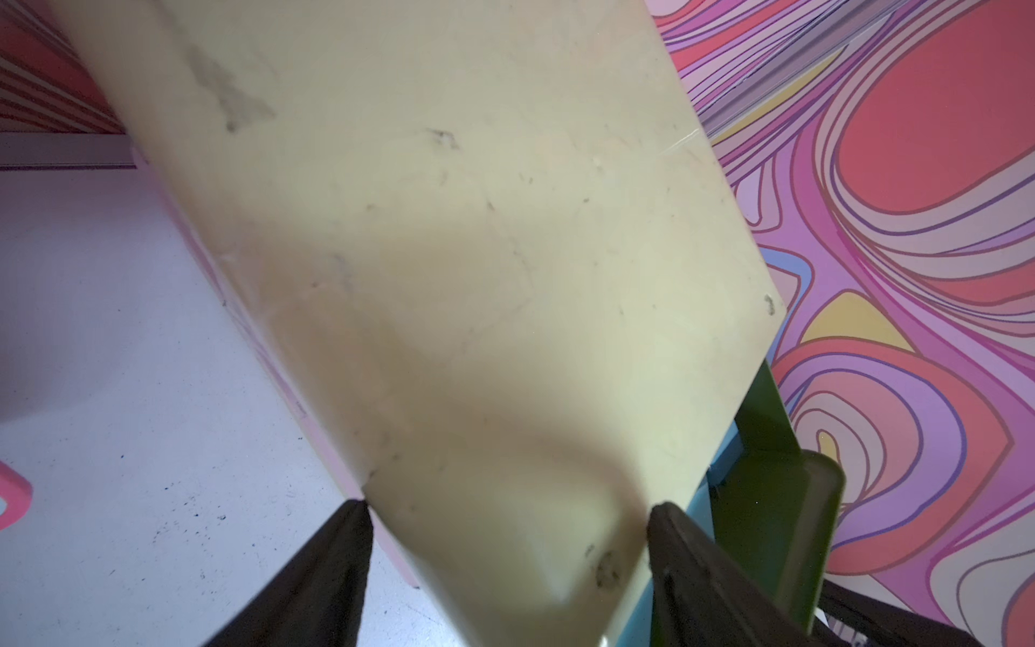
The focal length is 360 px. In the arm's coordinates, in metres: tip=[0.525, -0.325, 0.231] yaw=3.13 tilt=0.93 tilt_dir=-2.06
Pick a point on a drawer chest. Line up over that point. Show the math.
Drawer chest: at (475, 252)
Going straight down, the gripper lands at: (518, 523)
Offset right in the picture ≈ -0.021 m
Offset up in the picture ≈ 0.063 m
Picture right, in the arm's axes = (cos(yaw), sin(yaw)) = (cos(3.13), sin(3.13)) = (-1.000, 0.012)
Picture up, in the arm's axes = (-sin(yaw), cos(yaw)) = (-0.012, -1.000)
Move = offset right * picture right + offset up * picture up = -0.021 * (-1.000, 0.012) + 0.063 * (-0.012, -1.000) = (0.020, -0.063) m
New position = tip + move = (0.525, -0.325) + (0.020, -0.063) = (0.545, -0.388) m
Distance to move = sqrt(0.020^2 + (-0.063)^2) = 0.066 m
Lined up before the move (within 0.02 m)? 0.066 >= 0.02, so no
